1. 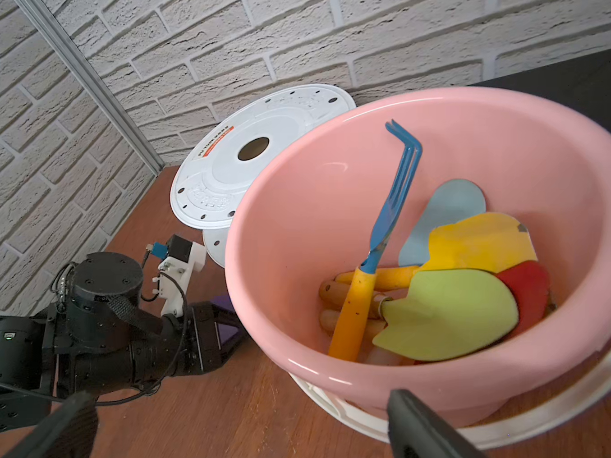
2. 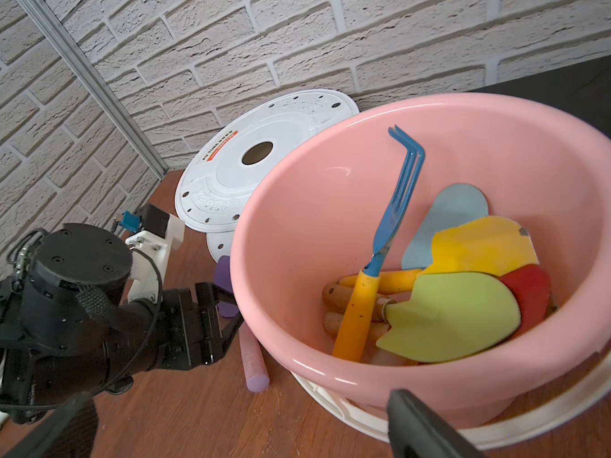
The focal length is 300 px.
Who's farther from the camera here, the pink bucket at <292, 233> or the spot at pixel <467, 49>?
the spot at pixel <467, 49>
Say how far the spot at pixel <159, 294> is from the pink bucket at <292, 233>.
0.136 m
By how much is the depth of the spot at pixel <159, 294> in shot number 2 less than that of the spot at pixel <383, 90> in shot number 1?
0.268 m
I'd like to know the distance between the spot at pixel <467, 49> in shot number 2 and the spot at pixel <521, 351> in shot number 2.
0.445 m
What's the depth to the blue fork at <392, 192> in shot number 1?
0.264 m
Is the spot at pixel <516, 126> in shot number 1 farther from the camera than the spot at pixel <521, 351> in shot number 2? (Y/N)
Y
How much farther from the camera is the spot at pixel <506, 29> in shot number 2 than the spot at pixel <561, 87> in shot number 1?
0.064 m
